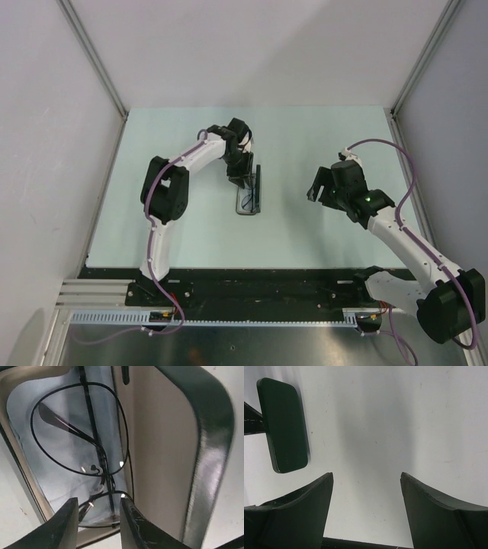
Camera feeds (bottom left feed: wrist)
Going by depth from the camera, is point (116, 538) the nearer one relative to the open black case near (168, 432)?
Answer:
No.
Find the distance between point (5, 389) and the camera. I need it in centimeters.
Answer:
It's about 12 centimetres away.
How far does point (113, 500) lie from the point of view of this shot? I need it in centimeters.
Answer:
The camera is 21 centimetres from point (113, 500).
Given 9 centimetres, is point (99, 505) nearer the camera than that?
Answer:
No.
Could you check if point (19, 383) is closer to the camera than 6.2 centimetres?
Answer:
No.
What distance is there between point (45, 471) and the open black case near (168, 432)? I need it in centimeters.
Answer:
~9 centimetres
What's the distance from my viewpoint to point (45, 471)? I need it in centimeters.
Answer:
That's 16 centimetres.
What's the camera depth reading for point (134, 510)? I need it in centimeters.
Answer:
I'd say 12 centimetres.
